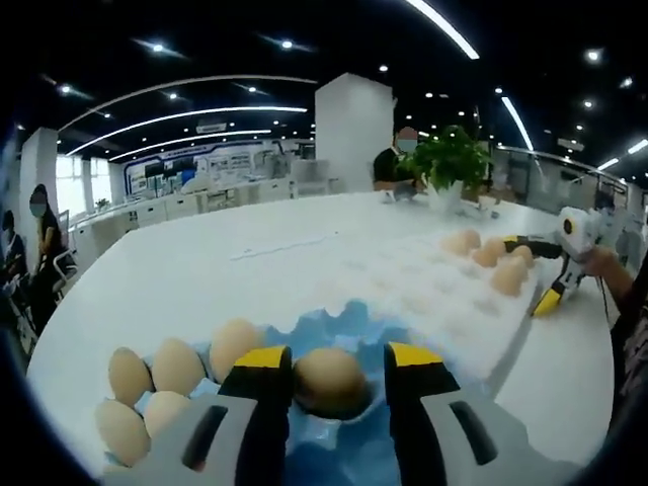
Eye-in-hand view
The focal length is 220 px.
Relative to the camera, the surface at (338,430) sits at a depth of 73 mm.
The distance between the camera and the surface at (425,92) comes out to 3133 mm.
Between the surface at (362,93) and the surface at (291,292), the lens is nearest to the surface at (291,292).
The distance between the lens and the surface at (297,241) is 441 mm.
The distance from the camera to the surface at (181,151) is 4312 mm.
